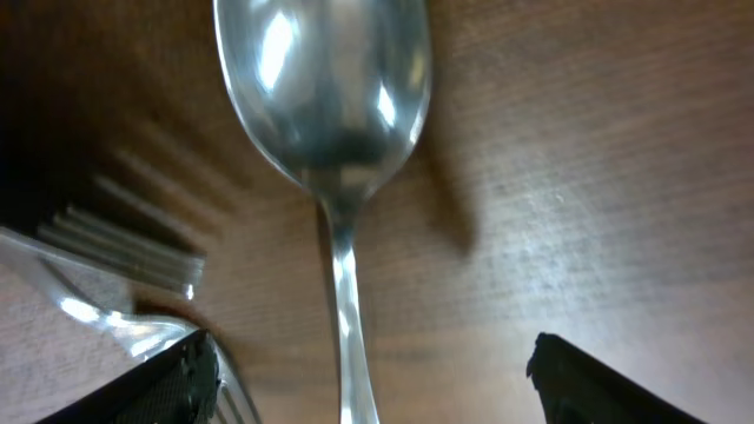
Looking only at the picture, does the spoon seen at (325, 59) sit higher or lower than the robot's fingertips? higher
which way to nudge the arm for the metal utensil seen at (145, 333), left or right left
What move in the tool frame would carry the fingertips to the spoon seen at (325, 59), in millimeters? 10 mm to the left, 67 mm up and 14 mm forward
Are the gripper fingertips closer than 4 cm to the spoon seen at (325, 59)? no
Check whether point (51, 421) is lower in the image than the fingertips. yes
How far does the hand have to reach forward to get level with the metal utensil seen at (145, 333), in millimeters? 20 mm
